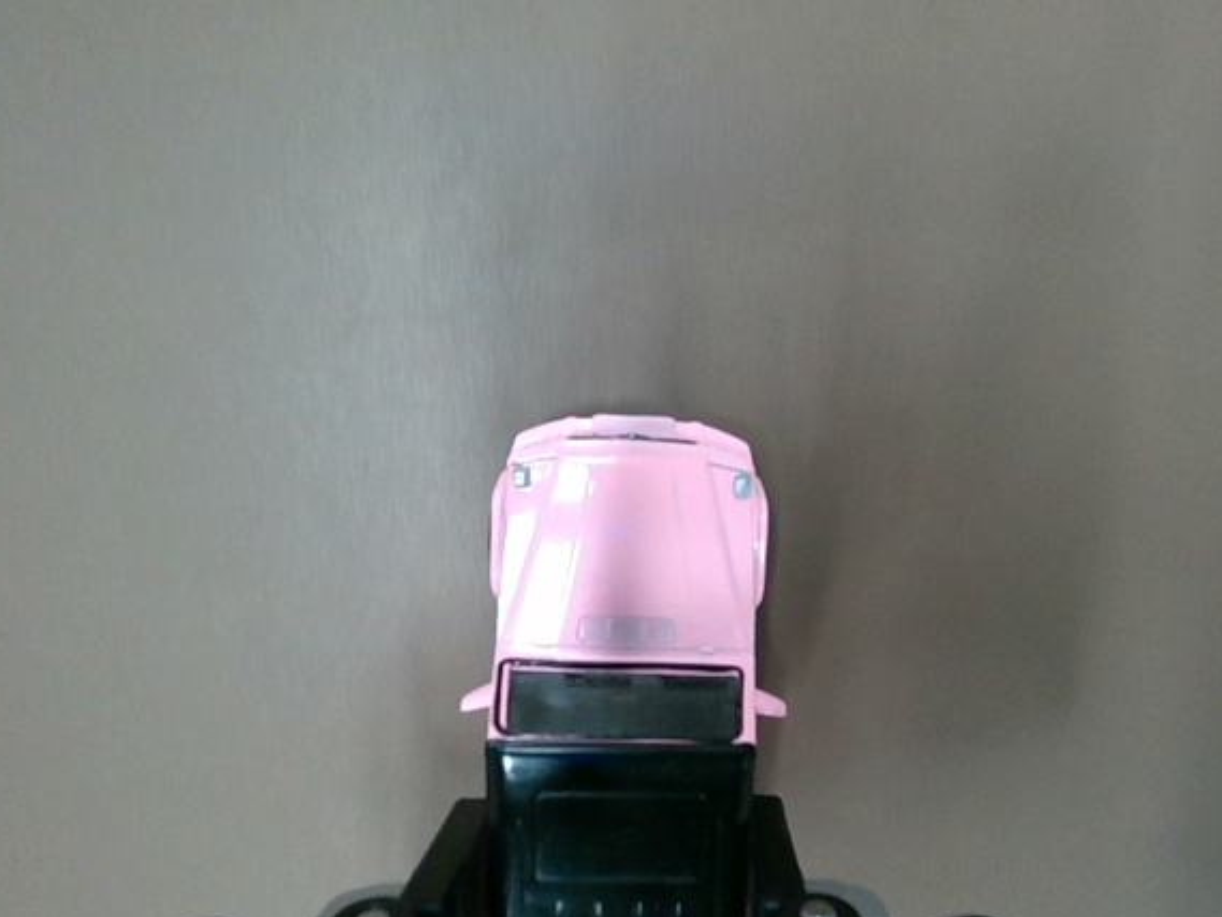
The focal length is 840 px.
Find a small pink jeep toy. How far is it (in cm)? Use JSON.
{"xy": [626, 516], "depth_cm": 14.4}
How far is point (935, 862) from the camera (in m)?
0.186
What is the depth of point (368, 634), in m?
0.173
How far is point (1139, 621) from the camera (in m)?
0.181
